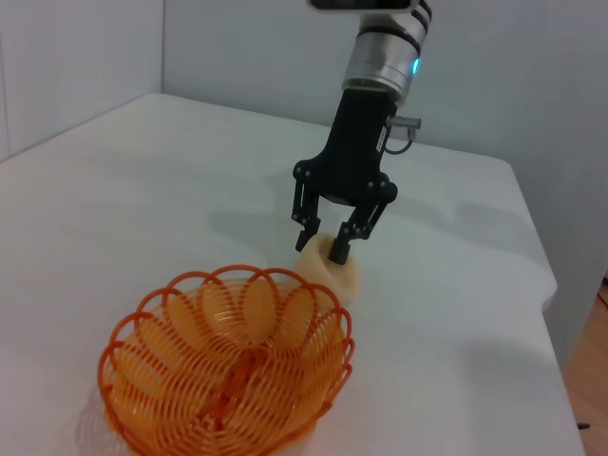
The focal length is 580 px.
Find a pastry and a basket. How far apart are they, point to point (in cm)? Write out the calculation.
Pastry: at (332, 274), depth ≈ 45.5 cm
Basket: at (228, 373), depth ≈ 36.2 cm
Offset across the image ≈ 8.9 cm
Depth offset = 45.5 − 36.2 = 9.3 cm
Straight-line distance = √(offset across the image² + depth offset²) = √(8.9² + 9.3²) = 12.9 cm
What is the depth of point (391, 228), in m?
0.621
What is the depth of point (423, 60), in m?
0.853
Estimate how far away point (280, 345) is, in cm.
39.5
